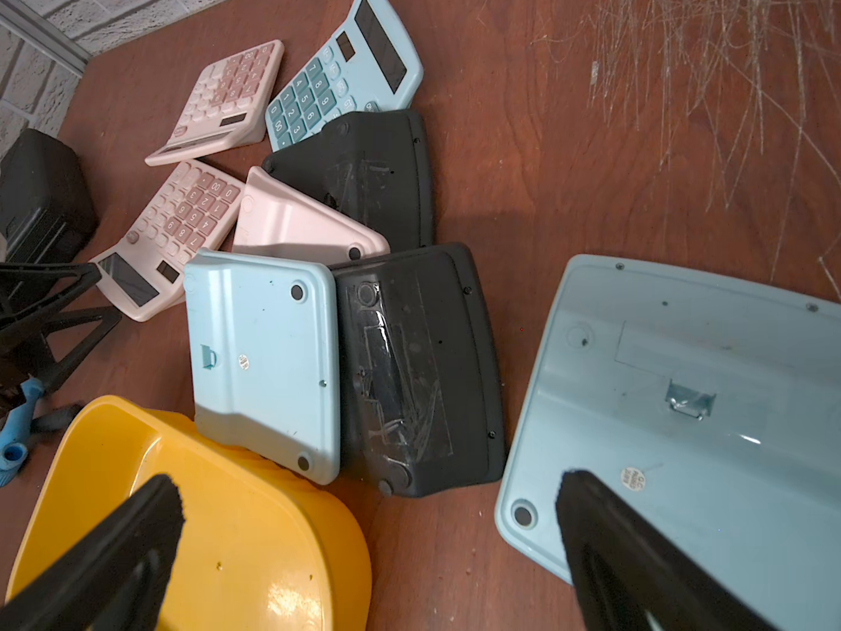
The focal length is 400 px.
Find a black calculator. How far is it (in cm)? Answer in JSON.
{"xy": [414, 370], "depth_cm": 19.8}
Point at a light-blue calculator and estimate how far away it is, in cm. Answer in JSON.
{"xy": [713, 402], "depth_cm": 16.3}
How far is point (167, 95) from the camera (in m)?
0.50
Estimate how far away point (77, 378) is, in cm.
40.9
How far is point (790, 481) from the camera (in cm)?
14.8
